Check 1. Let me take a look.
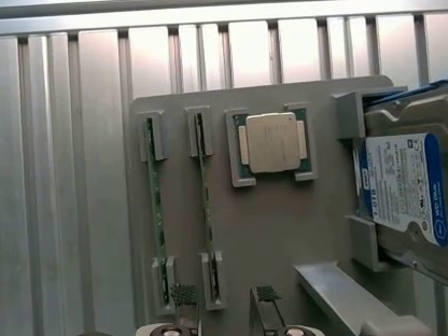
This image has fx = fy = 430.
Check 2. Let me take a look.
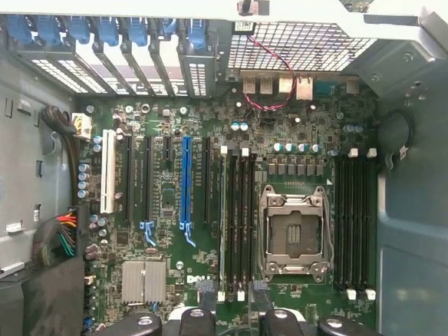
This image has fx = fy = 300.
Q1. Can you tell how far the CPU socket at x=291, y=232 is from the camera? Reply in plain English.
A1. Roughly 323 mm from the viewpoint.

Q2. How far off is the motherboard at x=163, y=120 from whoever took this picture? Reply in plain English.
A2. I'd estimate 328 mm.

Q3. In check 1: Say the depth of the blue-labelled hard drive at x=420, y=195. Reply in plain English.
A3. 240 mm from the camera.

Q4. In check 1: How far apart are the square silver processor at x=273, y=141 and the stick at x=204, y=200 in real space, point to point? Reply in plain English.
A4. The distance is about 67 mm.

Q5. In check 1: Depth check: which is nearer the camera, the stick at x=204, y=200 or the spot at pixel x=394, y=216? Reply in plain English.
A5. Going with the spot at pixel x=394, y=216.

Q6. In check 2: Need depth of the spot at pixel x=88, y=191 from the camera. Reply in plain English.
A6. Around 318 mm.

